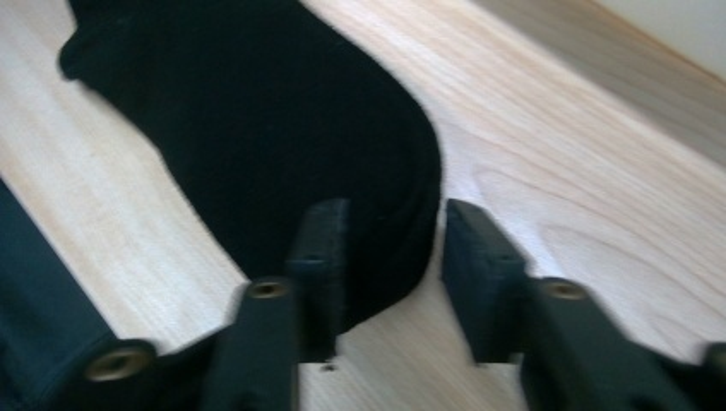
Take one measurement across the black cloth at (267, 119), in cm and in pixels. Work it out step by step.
Real size ≈ 8.2 cm
Edge pixels: (186, 195), (350, 44)
Size in the image = √((350 − 186)² + (195 − 44)²) = 223 px
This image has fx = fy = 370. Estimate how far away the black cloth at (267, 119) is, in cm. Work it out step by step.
Distance from the camera = focal length × real size ÷ size in the image = 370 × 8.2 ÷ 223 = 13.6 cm
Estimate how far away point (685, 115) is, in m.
0.12
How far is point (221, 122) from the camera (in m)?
0.14
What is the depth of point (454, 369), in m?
0.12
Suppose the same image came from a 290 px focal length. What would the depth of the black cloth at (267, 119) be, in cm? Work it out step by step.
Distance from the camera = focal length × real size ÷ size in the image = 290 × 8.2 ÷ 223 = 10.7 cm
